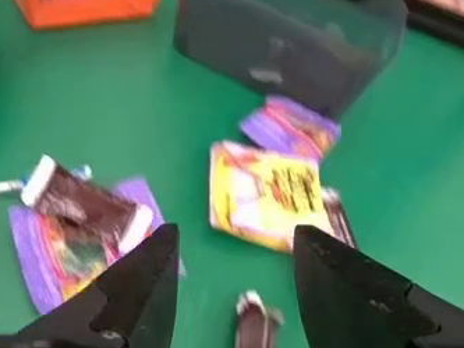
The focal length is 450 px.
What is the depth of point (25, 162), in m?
0.314
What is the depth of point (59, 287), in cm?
25.9
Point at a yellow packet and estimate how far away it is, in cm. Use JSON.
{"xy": [265, 196], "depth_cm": 31.9}
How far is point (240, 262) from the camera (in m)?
0.301
